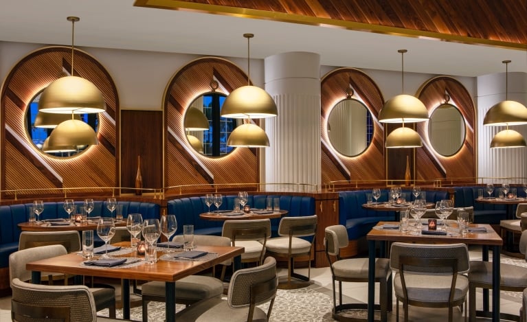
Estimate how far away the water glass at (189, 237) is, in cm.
347.9
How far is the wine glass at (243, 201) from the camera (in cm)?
663.3
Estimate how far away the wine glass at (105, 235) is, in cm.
334.4
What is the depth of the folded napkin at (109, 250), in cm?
344.1
